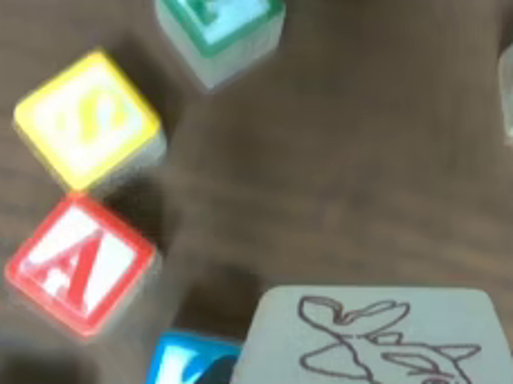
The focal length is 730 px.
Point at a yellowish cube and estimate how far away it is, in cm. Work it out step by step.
Pixel: (84, 120)
Opposite edges: (43, 160), (141, 95)
Apparent size = √((141 - 43)² + (160 - 95)²) = 118 px
True size ≈ 3.2 cm
Distance = focal length × true size / apparent size = 730 × 3.2 / 118 = 19.8 cm
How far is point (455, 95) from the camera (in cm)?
26.1
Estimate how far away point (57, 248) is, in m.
0.195
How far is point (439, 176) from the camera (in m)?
0.253
